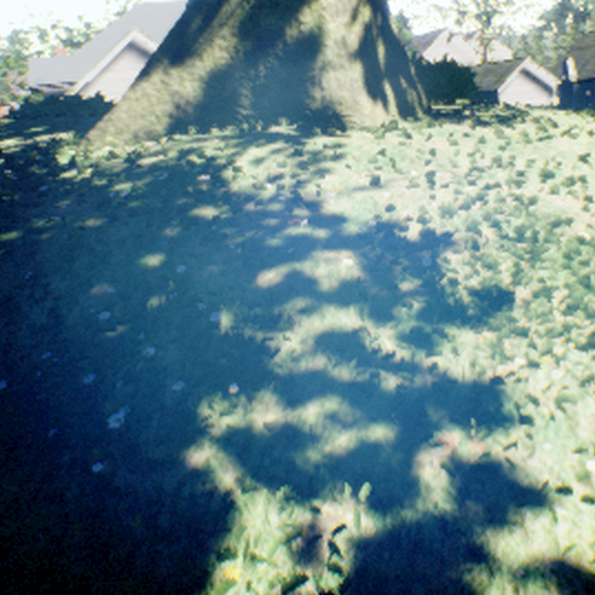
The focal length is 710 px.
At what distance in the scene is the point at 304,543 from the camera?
3.93m

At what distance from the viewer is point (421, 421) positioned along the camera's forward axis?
14.4 ft

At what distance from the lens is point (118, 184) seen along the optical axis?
740 centimetres

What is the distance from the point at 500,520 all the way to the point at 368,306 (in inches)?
73.3

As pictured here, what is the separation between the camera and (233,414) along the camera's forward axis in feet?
15.4

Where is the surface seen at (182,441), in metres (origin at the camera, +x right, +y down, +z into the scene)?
(-0.68, 0.81, 4.63)

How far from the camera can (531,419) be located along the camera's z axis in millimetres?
4277

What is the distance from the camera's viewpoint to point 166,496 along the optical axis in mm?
4349

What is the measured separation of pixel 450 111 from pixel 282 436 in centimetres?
661

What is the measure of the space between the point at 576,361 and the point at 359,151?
374 centimetres

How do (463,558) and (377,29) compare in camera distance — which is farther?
(377,29)

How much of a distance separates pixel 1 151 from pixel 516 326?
717 centimetres

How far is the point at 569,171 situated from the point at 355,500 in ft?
14.6

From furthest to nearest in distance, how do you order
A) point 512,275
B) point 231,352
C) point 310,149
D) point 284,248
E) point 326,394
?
1. point 310,149
2. point 284,248
3. point 512,275
4. point 231,352
5. point 326,394

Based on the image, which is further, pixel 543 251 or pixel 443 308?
pixel 543 251

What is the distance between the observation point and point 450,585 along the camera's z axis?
11.9 feet

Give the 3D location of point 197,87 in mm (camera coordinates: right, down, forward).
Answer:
(-1235, -2593, 8480)

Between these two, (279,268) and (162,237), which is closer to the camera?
(279,268)

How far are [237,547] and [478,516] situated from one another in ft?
4.02

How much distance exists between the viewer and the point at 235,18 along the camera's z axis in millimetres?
8240

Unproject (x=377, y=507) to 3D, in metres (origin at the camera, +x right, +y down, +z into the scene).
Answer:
(0.43, 1.05, 4.03)

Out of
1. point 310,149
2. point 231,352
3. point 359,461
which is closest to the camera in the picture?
point 359,461

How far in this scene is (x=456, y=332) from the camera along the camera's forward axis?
501cm
